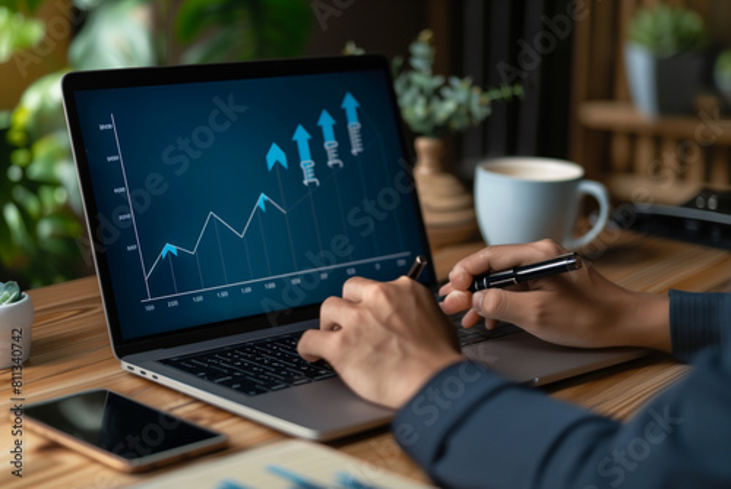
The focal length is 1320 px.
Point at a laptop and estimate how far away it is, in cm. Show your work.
Pixel: (255, 227)
Opposite edges: (66, 87), (544, 381)
Span in the image = √((544 - 66)² + (381 - 87)²) = 561 px
True span ≈ 40.7 cm
Distance = focal length × true span / span in the image = 1320 × 40.7 / 561 = 95.8 cm
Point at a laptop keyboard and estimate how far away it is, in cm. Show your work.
Pixel: (282, 360)
Opposite edges: (165, 363), (519, 328)
Span in the image = √((519 - 165)² + (363 - 328)²) = 356 px
True span ≈ 23.6 cm
Distance = focal length × true span / span in the image = 1320 × 23.6 / 356 = 87.5 cm
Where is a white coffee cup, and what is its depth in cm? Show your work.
Pixel: (534, 201)
Opposite edges: (475, 195), (608, 208)
Span in the image = √((608 - 475)² + (208 - 195)²) = 134 px
True span ≈ 11.6 cm
Distance = focal length × true span / span in the image = 1320 × 11.6 / 134 = 114.3 cm
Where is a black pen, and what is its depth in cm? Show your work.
Pixel: (525, 273)
Opposite edges: (437, 299), (581, 259)
Span in the image = √((581 - 437)² + (299 - 259)²) = 149 px
True span ≈ 10.3 cm
Distance = focal length × true span / span in the image = 1320 × 10.3 / 149 = 91.2 cm
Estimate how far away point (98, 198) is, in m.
0.912
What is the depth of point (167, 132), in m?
0.949
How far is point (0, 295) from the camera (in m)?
0.904
